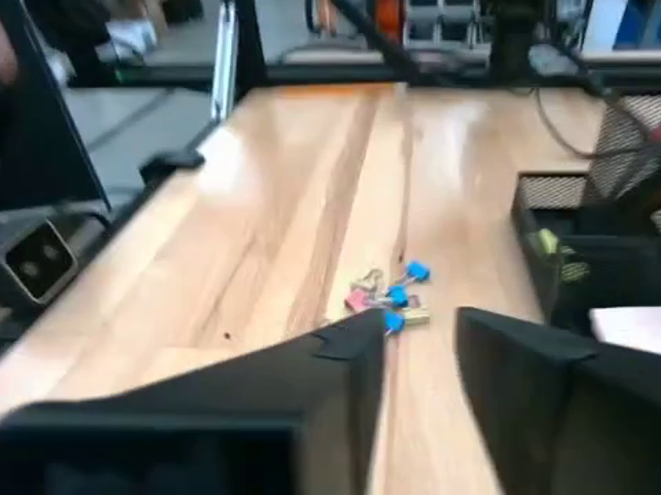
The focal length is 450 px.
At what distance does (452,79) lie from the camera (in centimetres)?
58.6

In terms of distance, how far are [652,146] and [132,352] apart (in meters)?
0.322

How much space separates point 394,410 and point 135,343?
0.163m

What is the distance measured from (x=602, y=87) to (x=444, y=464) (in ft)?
1.763

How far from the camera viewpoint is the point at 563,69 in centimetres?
55.8

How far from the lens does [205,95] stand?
684 millimetres

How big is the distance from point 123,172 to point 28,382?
7.491 feet

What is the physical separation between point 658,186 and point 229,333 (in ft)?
0.869

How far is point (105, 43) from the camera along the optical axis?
2.216 feet

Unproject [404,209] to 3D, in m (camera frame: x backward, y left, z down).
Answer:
(-0.370, -0.063, -0.032)

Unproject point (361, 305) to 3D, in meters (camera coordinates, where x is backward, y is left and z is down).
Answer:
(-0.284, -0.021, 0.037)

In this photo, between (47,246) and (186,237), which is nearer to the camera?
(47,246)

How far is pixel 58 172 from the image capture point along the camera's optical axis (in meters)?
1.942

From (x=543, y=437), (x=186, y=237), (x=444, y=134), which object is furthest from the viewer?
(x=444, y=134)

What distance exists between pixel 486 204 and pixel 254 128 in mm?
294

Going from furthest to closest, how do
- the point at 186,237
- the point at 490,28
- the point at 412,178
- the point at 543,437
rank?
the point at 490,28 > the point at 412,178 > the point at 186,237 > the point at 543,437

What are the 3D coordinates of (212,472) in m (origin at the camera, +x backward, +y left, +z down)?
(-0.041, 0.010, 0.020)

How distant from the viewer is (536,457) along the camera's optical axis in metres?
0.065

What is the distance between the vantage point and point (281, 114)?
0.561 meters

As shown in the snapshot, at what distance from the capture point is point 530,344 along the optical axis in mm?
66

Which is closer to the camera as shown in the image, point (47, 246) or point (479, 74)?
point (47, 246)

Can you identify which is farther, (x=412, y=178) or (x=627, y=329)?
(x=412, y=178)

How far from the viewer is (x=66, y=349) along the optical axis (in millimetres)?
285
